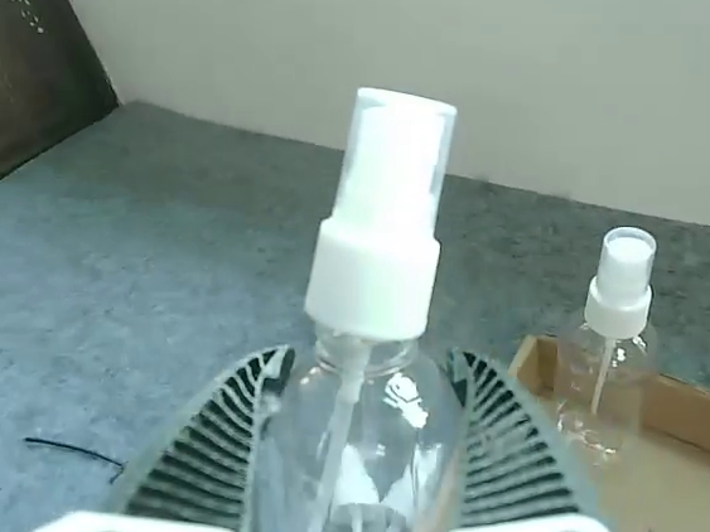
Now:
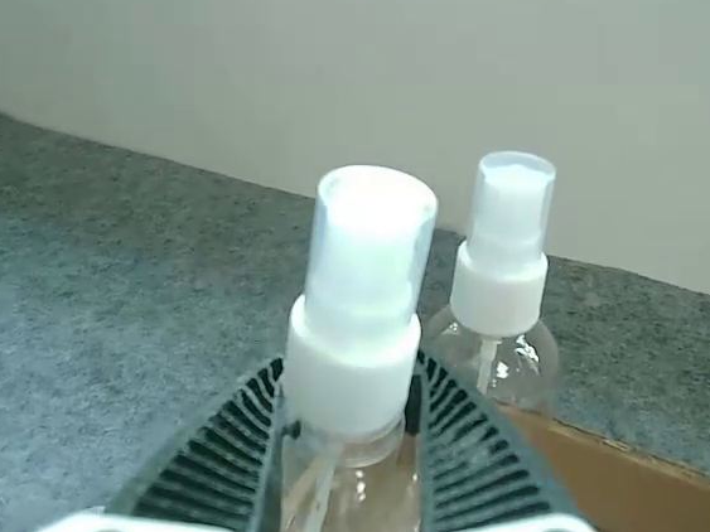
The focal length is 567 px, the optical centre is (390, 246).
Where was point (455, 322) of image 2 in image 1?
[586, 323]
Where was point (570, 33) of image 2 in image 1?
[669, 38]
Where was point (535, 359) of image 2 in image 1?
[644, 346]
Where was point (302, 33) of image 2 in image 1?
[426, 43]
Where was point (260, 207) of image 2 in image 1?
hidden
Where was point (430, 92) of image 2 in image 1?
[542, 87]
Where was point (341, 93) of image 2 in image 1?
[461, 90]
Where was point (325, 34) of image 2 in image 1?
[447, 43]
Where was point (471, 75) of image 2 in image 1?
[578, 73]
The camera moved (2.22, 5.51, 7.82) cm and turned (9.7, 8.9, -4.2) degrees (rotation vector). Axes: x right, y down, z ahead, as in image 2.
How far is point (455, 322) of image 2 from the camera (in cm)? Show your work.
Match in image 1: (586, 323)
Lens distortion: small
Corrected for the turn = (586, 323) rotated by (-9.7, -8.9, 4.2) degrees = (488, 430)
Disparity in y = 430 - 322 = 108 px
Pixels from centre = 430 - 246 = 184 px
Depth = (focal length * move down - pixels from centre * move ahead) / disparity = (567 * 5.51 - 184 * 7.82) / 108 = (3124.17 - 1438.88) / 108 = 1685.29 / 108 = 15.6 cm
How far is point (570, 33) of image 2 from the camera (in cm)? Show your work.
Match in image 1: (669, 38)
Lens distortion: small
Corrected for the turn = (669, 38) rotated by (-9.7, -8.9, 4.2) degrees = (567, 166)
Disparity in y = 166 - 33 = 133 px
Pixels from centre = 166 - 246 = -80 px
Depth = (focal length * move down - pixels from centre * move ahead) / disparity = (567 * 5.51 - (-80) * 7.82) / 133 = (3124.17 - (-625.6)) / 133 = 3749.77 / 133 = 28.2 cm
